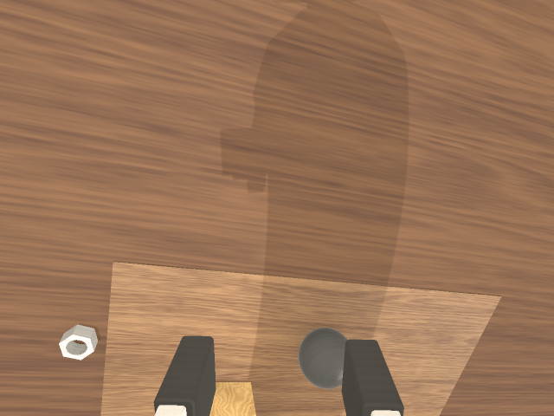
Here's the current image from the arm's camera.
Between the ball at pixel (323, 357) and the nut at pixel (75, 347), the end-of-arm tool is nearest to the ball.
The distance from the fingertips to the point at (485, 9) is 23.8 cm.
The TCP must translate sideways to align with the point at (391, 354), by 9.9 cm right.
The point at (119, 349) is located 19.2 cm from the end effector's fingertips.
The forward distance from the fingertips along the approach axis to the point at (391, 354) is 17.4 cm.
